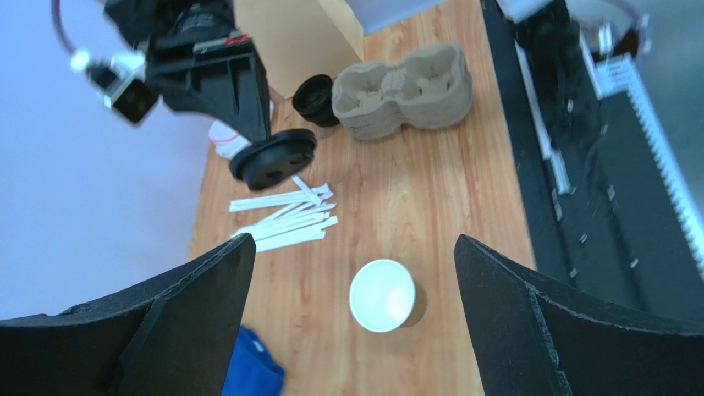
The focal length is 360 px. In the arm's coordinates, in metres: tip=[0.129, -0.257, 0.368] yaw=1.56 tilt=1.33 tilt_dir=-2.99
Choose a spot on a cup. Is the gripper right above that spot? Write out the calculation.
Cup: pixel (387, 295)
Going straight down, the gripper lands at: (520, 321)
Gap right in the image ≈ -0.172 m
Gap up in the image ≈ 0.042 m
Image right, in the arm's axes = (cos(yaw), sin(yaw)) = (cos(1.56), sin(1.56)) = (0.011, 1.000)
Image up, in the arm's axes = (-sin(yaw), cos(yaw)) = (-1.000, 0.011)
Move = gap right · image right + gap up · image up = -0.172 · (0.011, 1.000) + 0.042 · (-1.000, 0.011) = (-0.044, -0.172) m
Target = tip + move = (0.129, -0.257) + (-0.044, -0.172) = (0.085, -0.429) m
Distance to move = √((-0.044)² + (-0.172)²) = 0.178 m
Lined up (within 0.02 m)? 0.178 ≥ 0.02, so no
